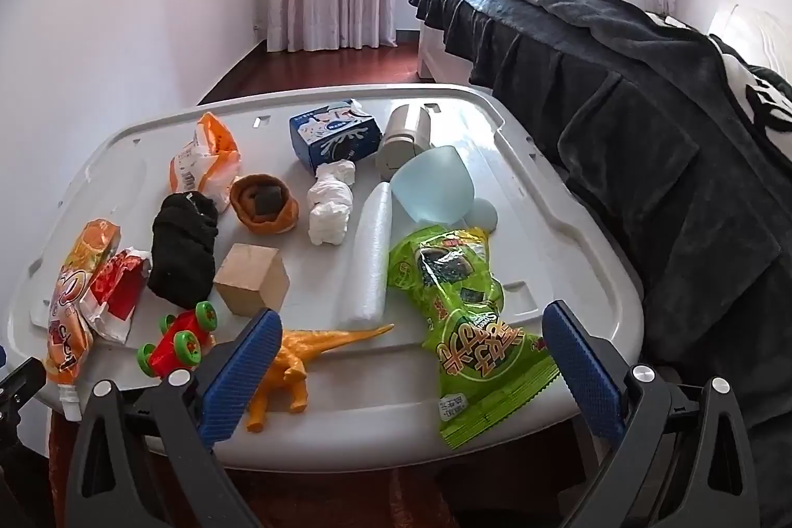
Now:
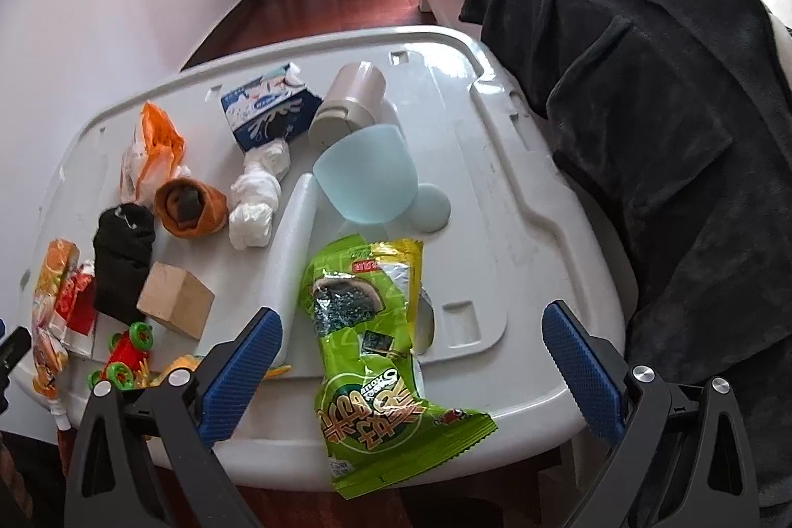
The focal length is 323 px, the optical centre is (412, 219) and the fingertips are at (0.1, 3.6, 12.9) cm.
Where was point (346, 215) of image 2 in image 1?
[417, 217]
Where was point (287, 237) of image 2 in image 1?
[375, 226]
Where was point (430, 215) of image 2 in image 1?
[484, 220]
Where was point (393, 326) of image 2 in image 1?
[482, 284]
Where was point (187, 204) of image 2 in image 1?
[267, 199]
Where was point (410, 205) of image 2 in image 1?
[468, 211]
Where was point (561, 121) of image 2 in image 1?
[571, 155]
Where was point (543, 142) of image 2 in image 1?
[556, 174]
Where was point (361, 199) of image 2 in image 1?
[433, 203]
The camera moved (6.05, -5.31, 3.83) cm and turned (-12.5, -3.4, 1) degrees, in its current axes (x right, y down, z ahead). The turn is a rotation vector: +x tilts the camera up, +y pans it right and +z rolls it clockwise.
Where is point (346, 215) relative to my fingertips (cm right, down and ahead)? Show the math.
Match in image 1: (417, 217)
Lens distortion: small
With the camera's turn undone = (417, 217) rotated by (12.5, 3.4, -1) degrees = (436, 145)
Disparity in x = 436 - 346 = 90 px
Pixels from centre = 436 - 412 = 24 px
Depth = (focal length * move right - pixels from centre * move ahead) / disparity = (323 * 6.05 - 24 * 3.83) / 90 = (1954.15 - 91.92) / 90 = 1862.23 / 90 = 20.7 cm
Right of the camera = (x - centre x) * depth / focal length = (346 - 412) * 20.7 / 323 = -4.2 cm
Down from the camera = (y - centre y) * depth / focal length = (215 - 219) * 20.7 / 323 = -0.3 cm
From the fingertips = (right, down, depth) - fingertips = (-4.2, -0.3, 20.7) - (0.1, 3.6, 12.9) = (-4.3, -3.9, 7.8) cm
Would closing now pinch that exact spot? no
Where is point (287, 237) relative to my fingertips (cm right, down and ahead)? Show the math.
Match in image 1: (375, 226)
Lens distortion: small
With the camera's turn undone = (375, 226) rotated by (12.5, 3.4, -1) degrees = (393, 155)
Disparity in x = 393 - 287 = 106 px
Pixels from centre = 393 - 412 = -19 px
Depth = (focal length * move right - pixels from centre * move ahead) / disparity = (323 * 6.05 - (-19) * 3.83) / 106 = (1954.15 - (-72.77)) / 106 = 2026.92 / 106 = 19.1 cm
Right of the camera ≈ -7.8 cm
Down from the camera ≈ 1.1 cm
From the fingertips = (right, down, depth) - fingertips = (-7.8, 1.1, 19.1) - (0.1, 3.6, 12.9) = (-7.9, -2.5, 6.2) cm
Would closing now pinch that exact spot? no
